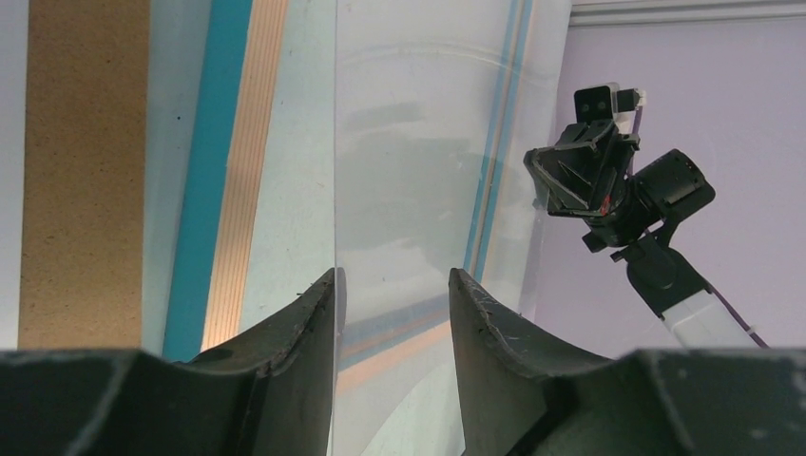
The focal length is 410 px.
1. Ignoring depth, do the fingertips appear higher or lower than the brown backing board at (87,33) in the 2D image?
lower
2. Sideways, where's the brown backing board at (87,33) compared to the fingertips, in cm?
left by 8.1 centimeters
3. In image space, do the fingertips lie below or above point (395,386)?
above
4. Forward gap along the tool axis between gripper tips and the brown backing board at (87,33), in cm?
2.5 centimeters
